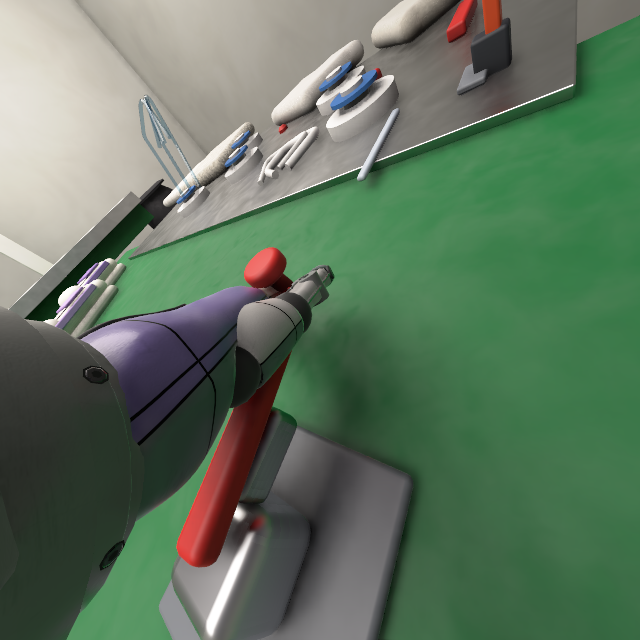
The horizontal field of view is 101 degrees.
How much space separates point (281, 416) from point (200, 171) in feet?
3.68

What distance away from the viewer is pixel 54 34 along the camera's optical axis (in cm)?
174.8

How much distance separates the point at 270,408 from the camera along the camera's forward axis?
134mm

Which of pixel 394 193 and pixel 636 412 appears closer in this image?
pixel 636 412

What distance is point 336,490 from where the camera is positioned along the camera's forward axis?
0.14m

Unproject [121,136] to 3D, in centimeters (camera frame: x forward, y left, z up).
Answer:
(204.0, 154.0, 142.3)

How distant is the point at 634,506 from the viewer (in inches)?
3.71

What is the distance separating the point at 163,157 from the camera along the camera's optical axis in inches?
89.10

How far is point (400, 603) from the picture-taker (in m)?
0.11

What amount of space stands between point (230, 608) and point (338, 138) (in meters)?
0.56

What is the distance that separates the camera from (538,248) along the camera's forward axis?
16.7cm

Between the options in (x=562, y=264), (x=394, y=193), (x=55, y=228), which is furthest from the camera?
(x=55, y=228)

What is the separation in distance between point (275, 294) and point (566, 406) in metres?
0.15

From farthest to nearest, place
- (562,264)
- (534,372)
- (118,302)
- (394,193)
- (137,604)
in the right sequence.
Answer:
(118,302) > (394,193) > (137,604) > (562,264) > (534,372)

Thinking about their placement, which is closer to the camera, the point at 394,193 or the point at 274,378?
the point at 274,378

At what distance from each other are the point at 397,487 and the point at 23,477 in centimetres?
13.8

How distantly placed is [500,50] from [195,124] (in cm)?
276.1

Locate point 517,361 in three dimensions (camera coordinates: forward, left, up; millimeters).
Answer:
(139, -104, -22)

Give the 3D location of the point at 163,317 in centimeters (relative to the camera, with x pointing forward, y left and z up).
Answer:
(7.4, 4.4, 0.1)

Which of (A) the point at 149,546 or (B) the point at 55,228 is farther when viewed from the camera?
(B) the point at 55,228

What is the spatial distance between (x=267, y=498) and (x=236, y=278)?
12.57 inches

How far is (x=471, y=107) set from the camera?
28.4 centimetres

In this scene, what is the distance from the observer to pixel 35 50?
168.8 cm
